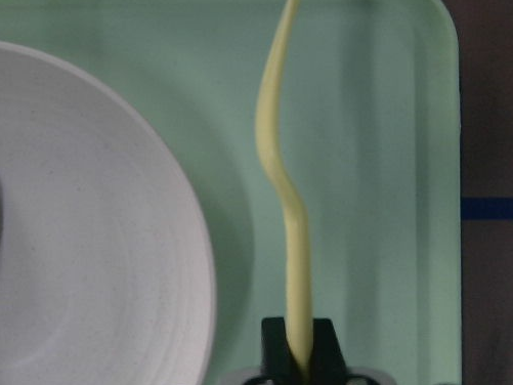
Query: Please state the horizontal and vertical adjustment that aligns the gripper's axis with the tray at pixel (382, 134). In cm, please.
Result: 4.0 cm right, then 7.1 cm up
Query: whats the distance to the plate at pixel (86, 239) from the gripper fingers
In cm, please.
Result: Around 9.9 cm
Query: Would moving the gripper 10 cm in its pointing direction leave it still before the tray at pixel (382, 134)?
Result: No
